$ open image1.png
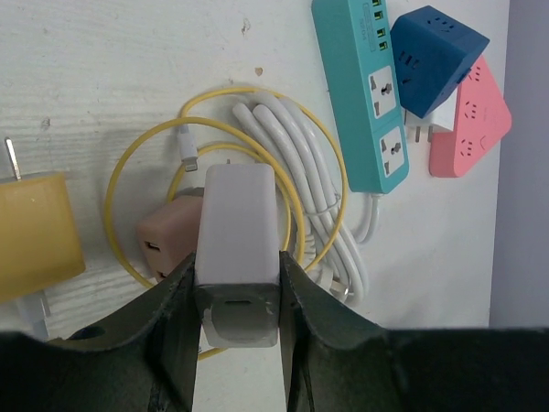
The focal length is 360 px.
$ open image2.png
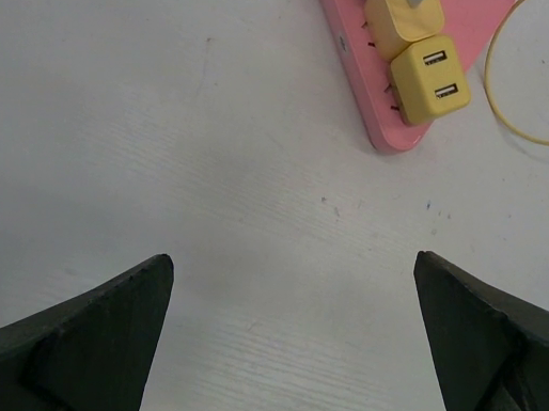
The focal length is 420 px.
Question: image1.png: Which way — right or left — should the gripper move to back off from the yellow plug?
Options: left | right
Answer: right

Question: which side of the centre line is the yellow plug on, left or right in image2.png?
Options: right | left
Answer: right

